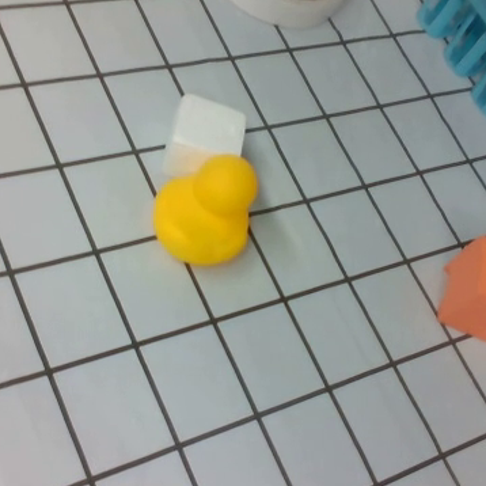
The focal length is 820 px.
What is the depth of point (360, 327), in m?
0.410
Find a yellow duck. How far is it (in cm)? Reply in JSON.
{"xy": [207, 213], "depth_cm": 38.1}
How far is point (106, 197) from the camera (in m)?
0.394
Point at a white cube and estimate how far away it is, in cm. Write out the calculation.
Pixel: (207, 129)
Endpoints: (172, 133), (241, 152)
Size in the image = √((241 − 172)² + (152 − 133)²) = 72 px
Actual size ≈ 3.5 cm
Depth = focal length × actual size ÷ size in the image = 820 × 3.5 ÷ 72 = 39.9 cm
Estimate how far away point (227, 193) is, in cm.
37.5
